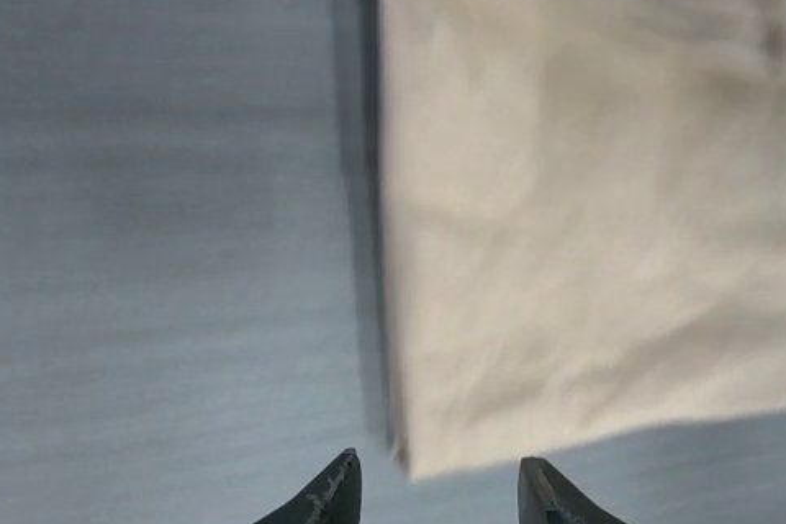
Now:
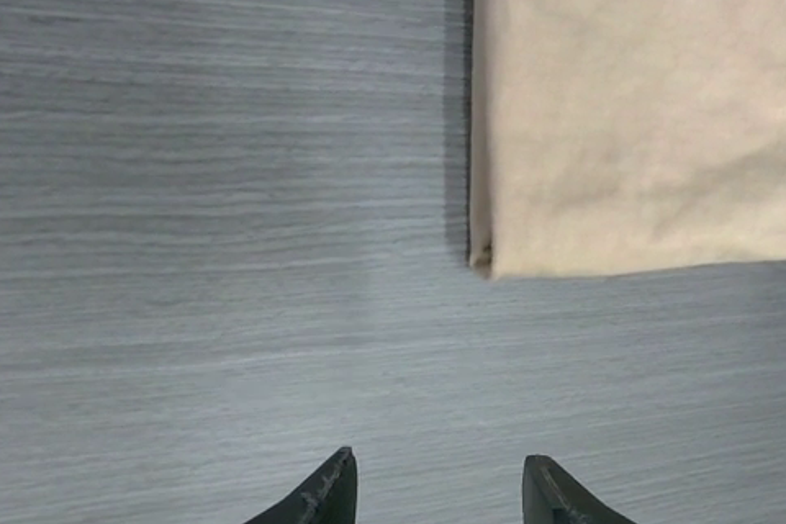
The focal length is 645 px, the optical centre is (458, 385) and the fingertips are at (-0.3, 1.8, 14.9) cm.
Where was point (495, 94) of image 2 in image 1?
[404, 321]
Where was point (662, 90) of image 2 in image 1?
[590, 278]
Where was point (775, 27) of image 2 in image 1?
[716, 199]
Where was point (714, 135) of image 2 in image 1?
[648, 310]
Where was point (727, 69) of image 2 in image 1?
[662, 247]
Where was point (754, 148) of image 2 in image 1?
[691, 317]
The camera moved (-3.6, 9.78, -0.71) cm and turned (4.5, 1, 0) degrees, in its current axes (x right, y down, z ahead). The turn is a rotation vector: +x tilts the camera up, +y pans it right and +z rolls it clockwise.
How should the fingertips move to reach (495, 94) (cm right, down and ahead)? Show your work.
In image 1: (404, 321)
Lens distortion: small
Corrected for the turn = (404, 321) rotated by (-4.5, -1, 0) degrees = (393, 372)
Parallax in y = 372 - 94 = 278 px
Pixels from centre = 372 - 385 = -13 px
Depth = (focal length * move down - pixels from centre * move ahead) / parallax = (645 * 9.78 - (-13) * (-0.71)) / 278 = (6308.1 - 9.23) / 278 = 6298.87 / 278 = 22.7 cm
Right of the camera = (x - centre x) * depth / focal length = (495 - 458) * 22.7 / 645 = 1.3 cm
Down from the camera = (y - centre y) * depth / focal length = (94 - 385) * 22.7 / 645 = -10.2 cm
Offset = (right, down, depth) - fingertips = (1.3, -10.2, 22.7) - (-0.3, 1.8, 14.9) = (1.6, -12.0, 7.8) cm
Between the fingers? no
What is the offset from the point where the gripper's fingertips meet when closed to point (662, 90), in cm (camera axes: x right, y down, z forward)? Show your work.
In image 1: (590, 278)
Lens distortion: small
Corrected for the turn = (590, 278) rotated by (-4.5, -1, 0) degrees = (577, 330)
Parallax in y = 330 - 90 = 240 px
Pixels from centre = 330 - 385 = -55 px
Depth = (focal length * move down - pixels from centre * move ahead) / parallax = (645 * 9.78 - (-55) * (-0.71)) / 240 = (6308.1 - 39.05) / 240 = 6269.05 / 240 = 26.1 cm
Right of the camera = (x - centre x) * depth / focal length = (662 - 458) * 26.1 / 645 = 8.3 cm
Down from the camera = (y - centre y) * depth / focal length = (90 - 385) * 26.1 / 645 = -11.9 cm
Offset = (right, down, depth) - fingertips = (8.3, -11.9, 26.1) - (-0.3, 1.8, 14.9) = (8.6, -13.7, 11.2) cm
Between the fingers? no
